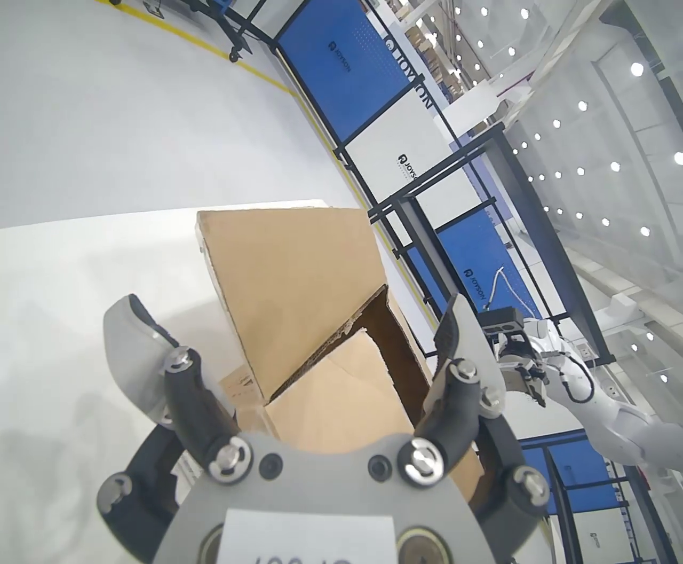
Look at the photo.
Euclidean distance the surface at (453, 318) to the box near (299, 267): 0.132 m
distance to the box near (299, 267) minus distance to the surface at (453, 318): 0.104 m
the surface at (244, 71) observed depth: 2.168 m
the surface at (172, 114) camera range: 1.321 m
the surface at (378, 370) vs the surface at (548, 193) nearer camera: the surface at (378, 370)
camera depth of the surface at (200, 14): 1.984 m
Distance (the surface at (325, 250), the surface at (244, 71)): 2.769 m
Euclidean distance the surface at (172, 114) to the surface at (378, 370): 1.715 m
